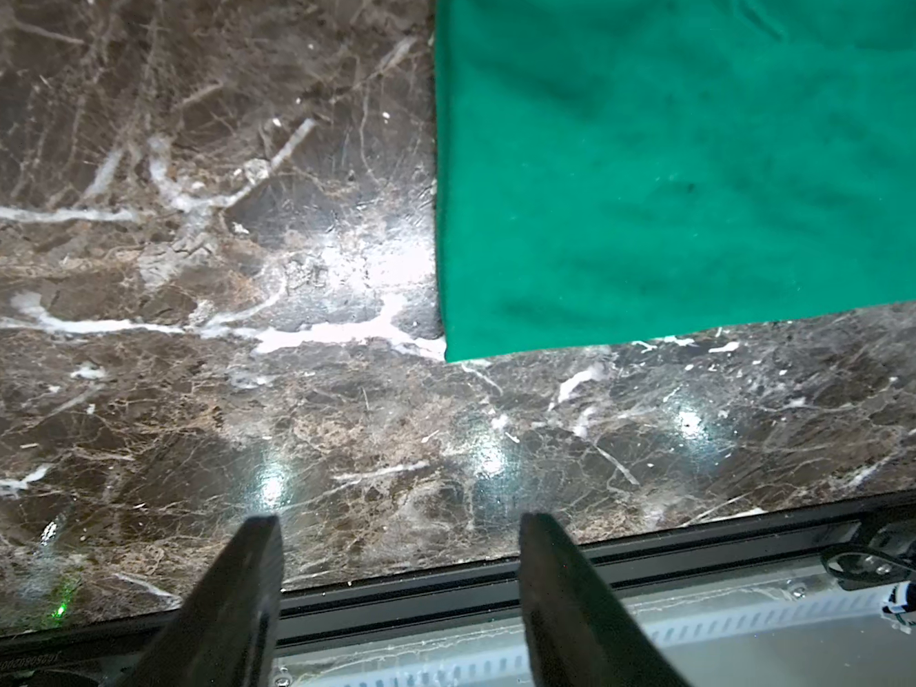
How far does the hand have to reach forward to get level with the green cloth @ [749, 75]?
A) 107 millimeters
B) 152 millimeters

A)

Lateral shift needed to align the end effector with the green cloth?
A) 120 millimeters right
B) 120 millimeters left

A)

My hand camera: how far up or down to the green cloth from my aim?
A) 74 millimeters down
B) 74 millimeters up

B)

